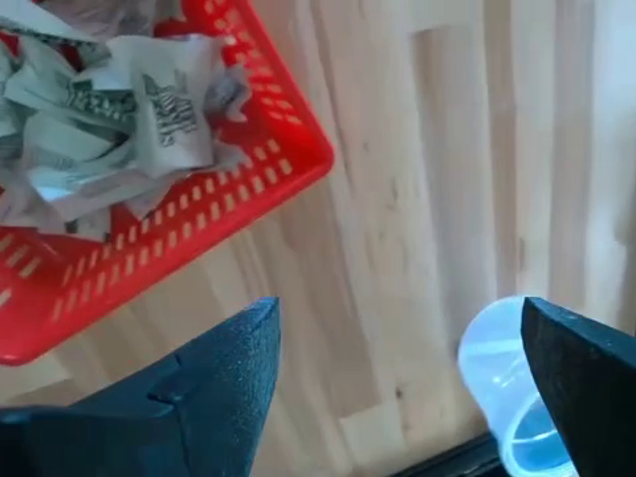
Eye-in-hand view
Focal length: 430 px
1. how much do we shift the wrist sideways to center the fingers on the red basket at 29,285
6.2 in to the left
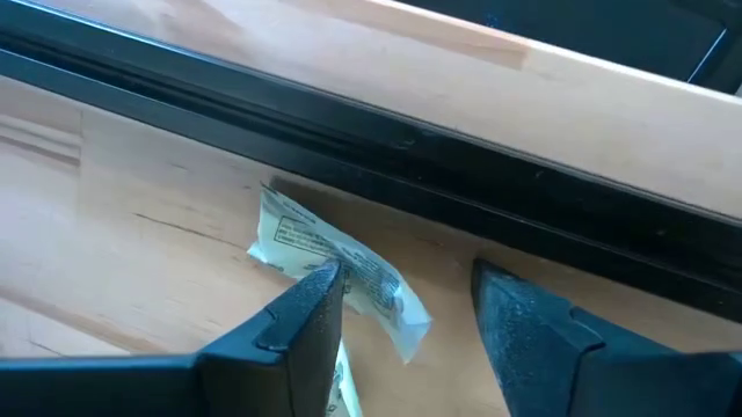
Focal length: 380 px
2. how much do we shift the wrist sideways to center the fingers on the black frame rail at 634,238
1.8 in to the right
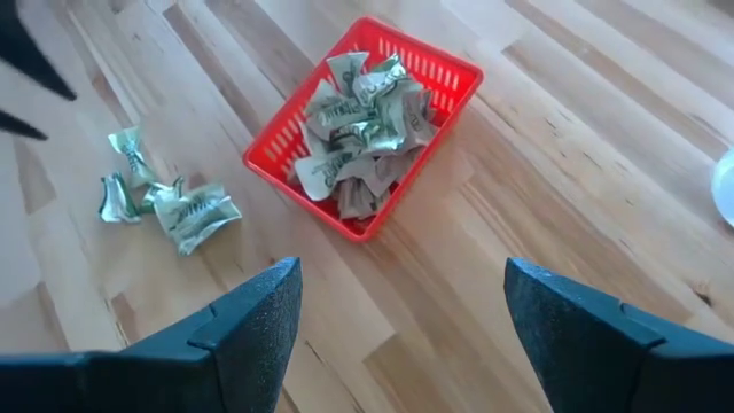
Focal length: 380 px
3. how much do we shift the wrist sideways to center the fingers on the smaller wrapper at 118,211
9.3 in to the left
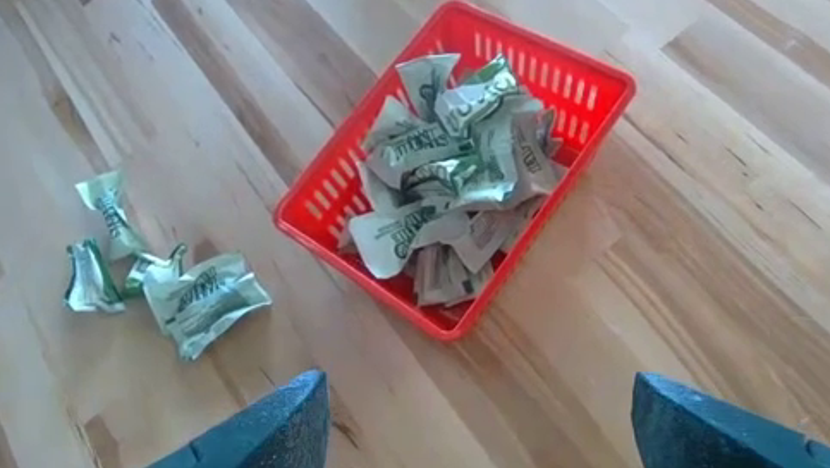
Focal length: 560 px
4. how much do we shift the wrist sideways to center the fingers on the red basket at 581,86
2.4 in to the right
